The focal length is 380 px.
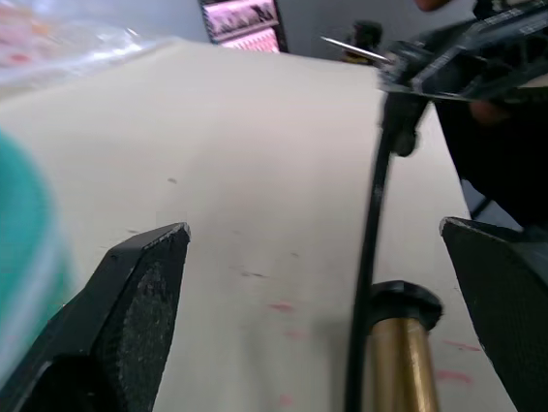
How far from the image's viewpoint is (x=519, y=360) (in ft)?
0.230

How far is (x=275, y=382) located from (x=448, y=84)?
153mm

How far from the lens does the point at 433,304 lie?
0.624ft

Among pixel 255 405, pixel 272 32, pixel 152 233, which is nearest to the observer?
pixel 152 233

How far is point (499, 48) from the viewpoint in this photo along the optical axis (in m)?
0.121

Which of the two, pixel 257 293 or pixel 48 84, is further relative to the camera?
pixel 48 84

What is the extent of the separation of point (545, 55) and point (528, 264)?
97 mm

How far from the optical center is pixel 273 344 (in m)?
0.206

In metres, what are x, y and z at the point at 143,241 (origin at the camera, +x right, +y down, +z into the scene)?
(-0.027, 0.007, 0.079)

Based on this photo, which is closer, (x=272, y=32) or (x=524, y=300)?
(x=524, y=300)

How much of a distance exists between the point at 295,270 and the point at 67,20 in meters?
0.554

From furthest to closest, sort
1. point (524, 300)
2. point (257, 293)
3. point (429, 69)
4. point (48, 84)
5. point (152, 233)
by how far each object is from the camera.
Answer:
point (48, 84) > point (257, 293) > point (429, 69) > point (152, 233) > point (524, 300)

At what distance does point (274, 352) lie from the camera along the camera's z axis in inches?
7.98

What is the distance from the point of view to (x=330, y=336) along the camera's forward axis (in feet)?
0.697

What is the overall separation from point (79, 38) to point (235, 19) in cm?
48.2

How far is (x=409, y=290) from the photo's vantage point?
19.3 cm

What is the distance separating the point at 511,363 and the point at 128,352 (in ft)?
0.229

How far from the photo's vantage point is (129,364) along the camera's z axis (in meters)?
0.064

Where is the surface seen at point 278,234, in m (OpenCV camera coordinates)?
(0.003, 0.020, 0.274)

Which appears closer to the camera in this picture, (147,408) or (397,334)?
(147,408)

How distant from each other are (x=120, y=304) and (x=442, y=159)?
368mm

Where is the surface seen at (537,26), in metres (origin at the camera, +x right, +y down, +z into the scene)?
(0.087, -0.059, 0.123)

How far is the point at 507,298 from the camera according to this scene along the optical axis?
73mm
